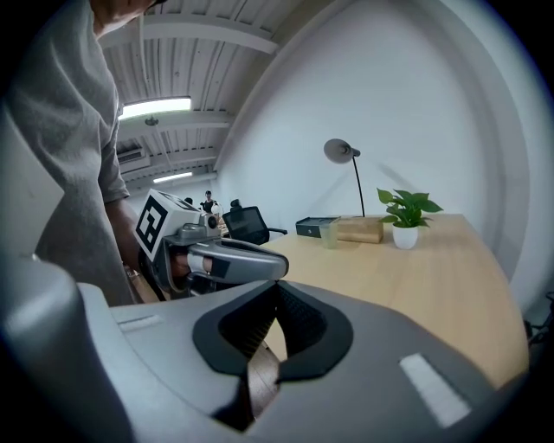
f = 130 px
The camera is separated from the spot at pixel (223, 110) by 7 ft.
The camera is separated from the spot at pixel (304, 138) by 4 ft.
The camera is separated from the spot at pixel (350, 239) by 2 ft.
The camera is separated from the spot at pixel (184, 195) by 13 ft.
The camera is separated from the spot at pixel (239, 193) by 10 ft.
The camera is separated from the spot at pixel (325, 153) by 2 ft.
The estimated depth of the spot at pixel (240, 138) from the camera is 7 ft.
